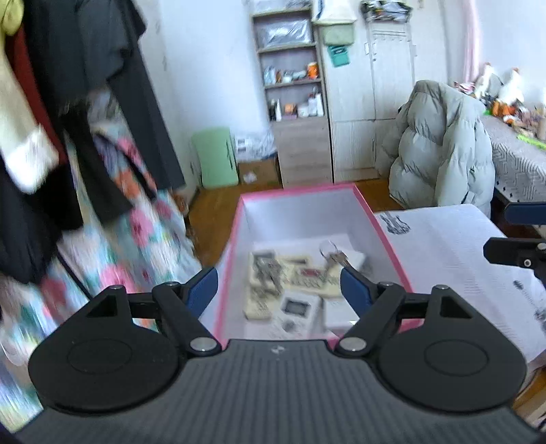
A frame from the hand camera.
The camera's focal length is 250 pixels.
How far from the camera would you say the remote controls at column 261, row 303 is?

0.36 meters

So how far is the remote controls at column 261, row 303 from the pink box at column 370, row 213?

0.21 meters

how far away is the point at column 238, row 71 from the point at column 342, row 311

2.23 meters

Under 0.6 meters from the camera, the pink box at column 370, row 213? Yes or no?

yes

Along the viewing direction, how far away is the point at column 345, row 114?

1.92 meters

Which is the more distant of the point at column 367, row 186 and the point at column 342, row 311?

the point at column 367, row 186

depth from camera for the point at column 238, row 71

2.00 meters

